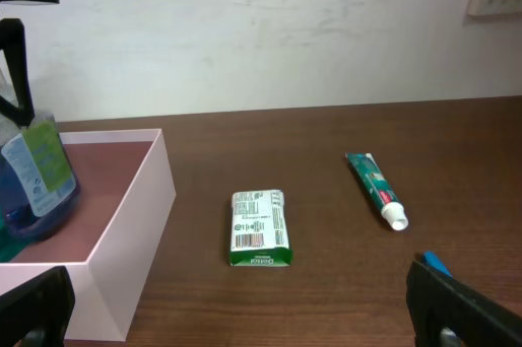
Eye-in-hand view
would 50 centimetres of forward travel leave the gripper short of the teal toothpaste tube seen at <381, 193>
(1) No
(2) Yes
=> 1
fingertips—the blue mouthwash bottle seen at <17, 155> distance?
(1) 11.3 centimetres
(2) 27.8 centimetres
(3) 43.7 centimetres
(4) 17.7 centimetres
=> 2
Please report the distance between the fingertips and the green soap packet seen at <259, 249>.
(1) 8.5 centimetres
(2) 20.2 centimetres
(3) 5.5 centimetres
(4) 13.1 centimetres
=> 2
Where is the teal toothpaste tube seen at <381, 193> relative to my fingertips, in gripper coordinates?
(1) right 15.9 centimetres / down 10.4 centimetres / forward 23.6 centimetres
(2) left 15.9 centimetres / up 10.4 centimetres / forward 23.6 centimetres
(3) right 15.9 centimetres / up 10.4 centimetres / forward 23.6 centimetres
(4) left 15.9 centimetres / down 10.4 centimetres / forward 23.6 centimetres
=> 1
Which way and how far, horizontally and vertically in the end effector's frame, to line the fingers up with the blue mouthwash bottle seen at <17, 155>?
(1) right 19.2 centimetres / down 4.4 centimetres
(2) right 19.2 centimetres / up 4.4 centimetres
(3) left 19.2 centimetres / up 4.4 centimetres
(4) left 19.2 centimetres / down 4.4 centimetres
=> 4
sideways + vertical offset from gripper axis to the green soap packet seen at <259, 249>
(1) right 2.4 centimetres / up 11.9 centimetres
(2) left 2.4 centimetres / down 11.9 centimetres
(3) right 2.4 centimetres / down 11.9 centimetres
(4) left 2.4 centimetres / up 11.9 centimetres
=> 3
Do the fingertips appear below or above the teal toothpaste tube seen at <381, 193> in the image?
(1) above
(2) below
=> 2
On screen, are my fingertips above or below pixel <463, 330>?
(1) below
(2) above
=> 2
